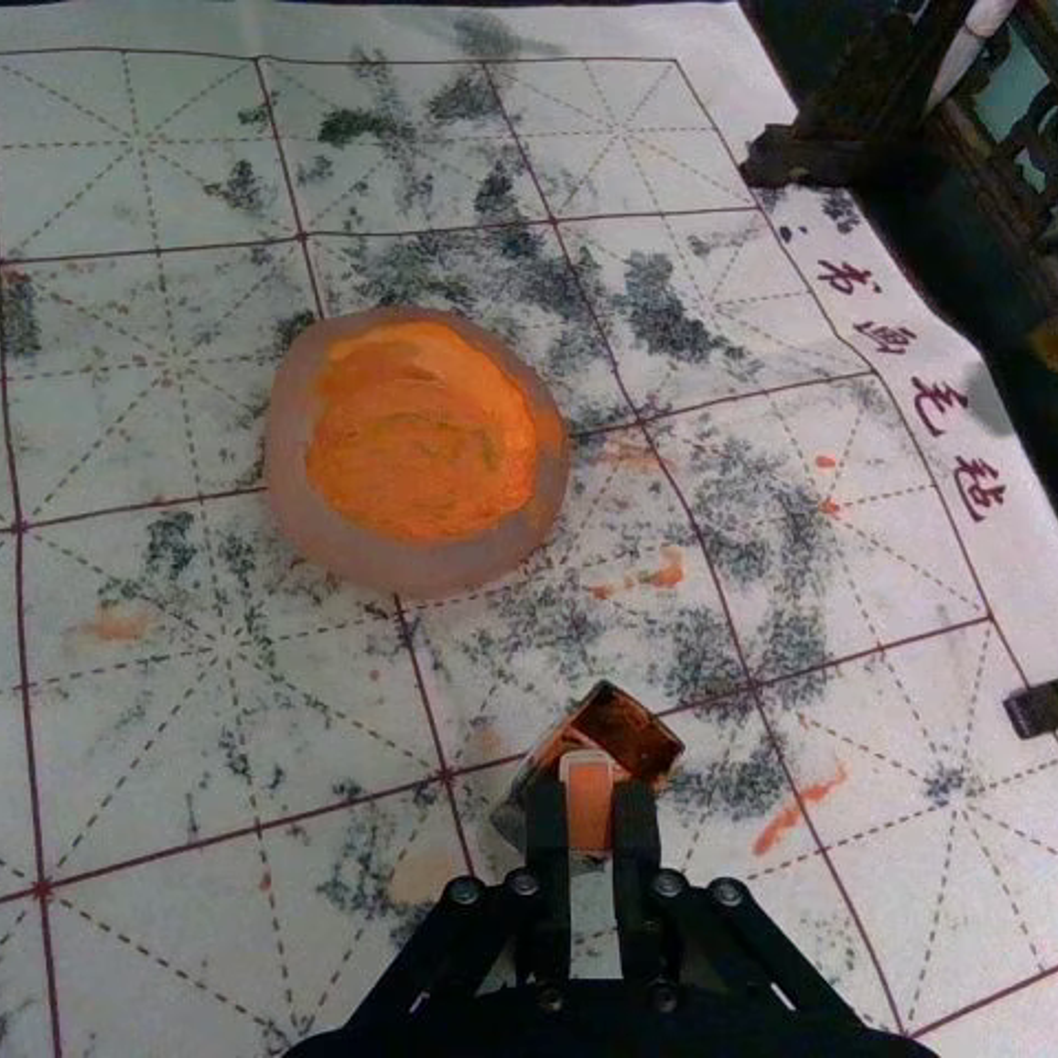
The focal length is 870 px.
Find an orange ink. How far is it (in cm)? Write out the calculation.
Pixel: (424, 450)
Endpoints: (314, 433), (536, 433)
Size in the image = 536 - 314 = 222 px
Actual size ≈ 6.8 cm
Distance from the camera = focal length * actual size / size in the image = 870 * 6.8 / 222 = 26.6 cm
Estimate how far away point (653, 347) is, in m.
0.324
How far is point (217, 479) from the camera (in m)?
0.263
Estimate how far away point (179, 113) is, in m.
0.328
